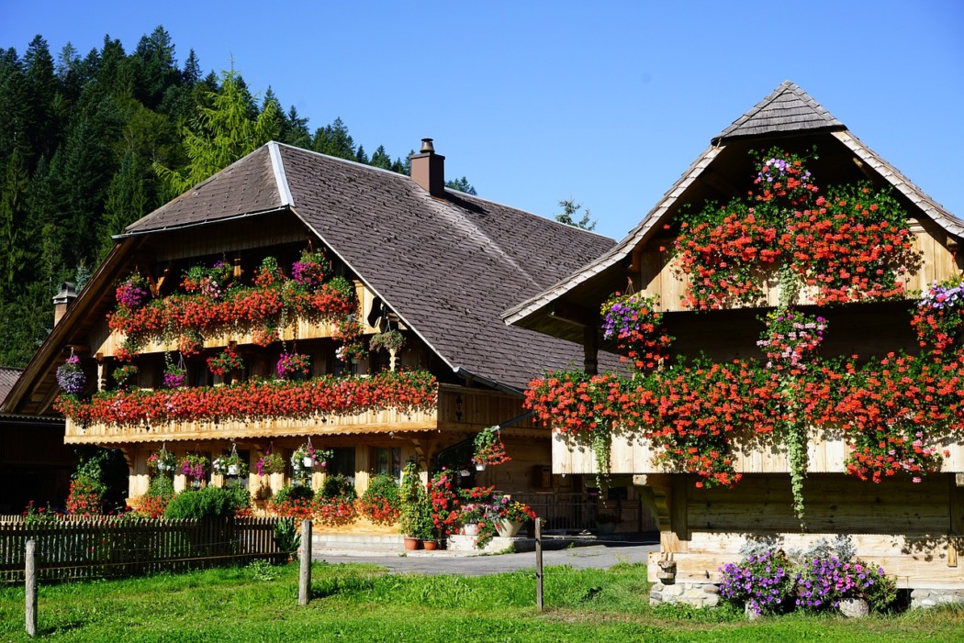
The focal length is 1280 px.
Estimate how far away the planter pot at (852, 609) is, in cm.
1682.8
